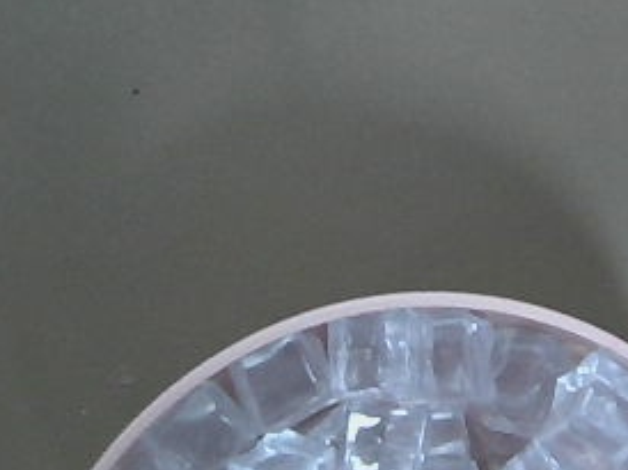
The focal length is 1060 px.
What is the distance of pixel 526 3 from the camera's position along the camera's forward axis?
343 millimetres

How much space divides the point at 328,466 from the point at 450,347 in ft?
0.153

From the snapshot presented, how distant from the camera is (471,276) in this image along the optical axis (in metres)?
0.355

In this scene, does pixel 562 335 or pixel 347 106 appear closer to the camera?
pixel 562 335

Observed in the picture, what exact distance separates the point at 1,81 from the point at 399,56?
129mm

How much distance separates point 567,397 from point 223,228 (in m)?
0.127

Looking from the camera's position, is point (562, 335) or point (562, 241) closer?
point (562, 335)

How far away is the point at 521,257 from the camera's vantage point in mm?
354

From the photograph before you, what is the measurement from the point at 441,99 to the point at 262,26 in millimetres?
64

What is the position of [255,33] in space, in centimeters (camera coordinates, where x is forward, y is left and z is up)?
(34.4, 1.9, 6.6)

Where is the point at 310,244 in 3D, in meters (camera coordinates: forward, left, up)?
(0.353, 0.001, -0.003)

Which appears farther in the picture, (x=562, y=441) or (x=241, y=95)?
(x=241, y=95)

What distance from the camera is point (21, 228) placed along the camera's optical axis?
351mm

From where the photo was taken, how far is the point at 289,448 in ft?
0.943

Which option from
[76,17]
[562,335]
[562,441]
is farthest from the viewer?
[76,17]

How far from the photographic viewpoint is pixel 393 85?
13.63 inches

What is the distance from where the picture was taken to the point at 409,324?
27.5 centimetres

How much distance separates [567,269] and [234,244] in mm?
111

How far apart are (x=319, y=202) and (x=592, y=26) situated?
0.108 meters

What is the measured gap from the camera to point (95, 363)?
14.03 inches

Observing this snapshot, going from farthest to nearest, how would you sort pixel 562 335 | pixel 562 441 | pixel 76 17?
pixel 76 17
pixel 562 441
pixel 562 335

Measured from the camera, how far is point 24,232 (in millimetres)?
351

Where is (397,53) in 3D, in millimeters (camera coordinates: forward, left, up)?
(345, -28, 60)
